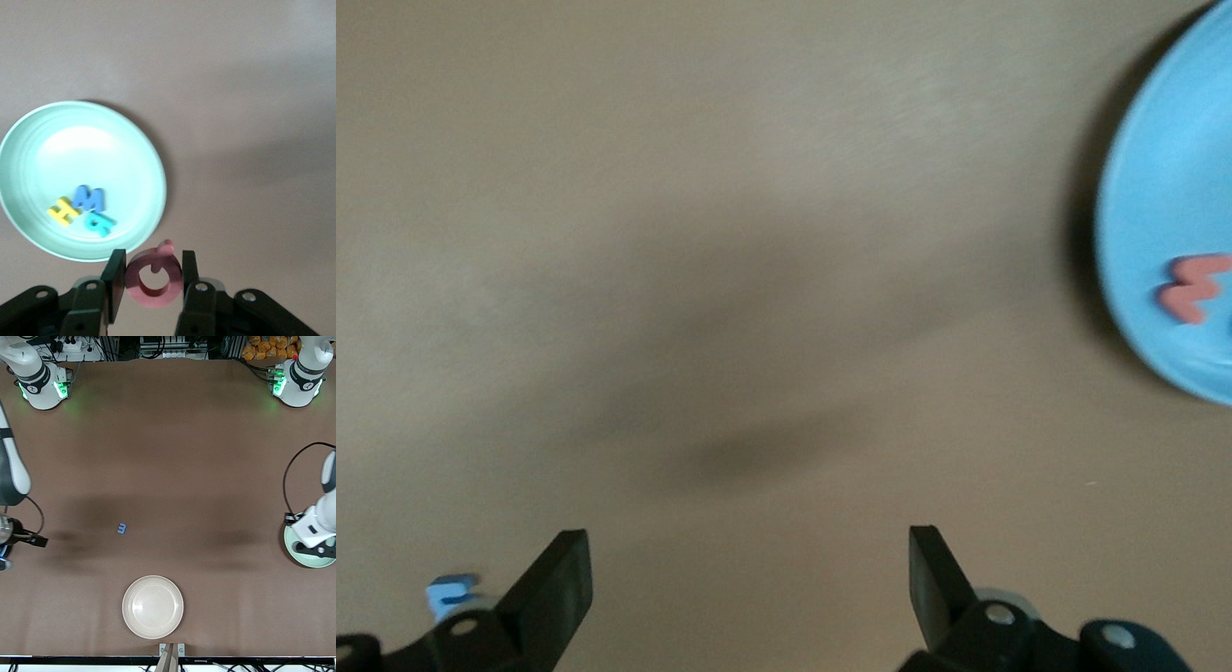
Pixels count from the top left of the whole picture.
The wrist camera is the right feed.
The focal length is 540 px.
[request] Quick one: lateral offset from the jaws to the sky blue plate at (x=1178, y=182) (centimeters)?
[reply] right by 19.5
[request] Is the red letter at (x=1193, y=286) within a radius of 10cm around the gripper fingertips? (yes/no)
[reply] No.
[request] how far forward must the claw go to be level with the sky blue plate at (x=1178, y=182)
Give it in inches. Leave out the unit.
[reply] 3.9
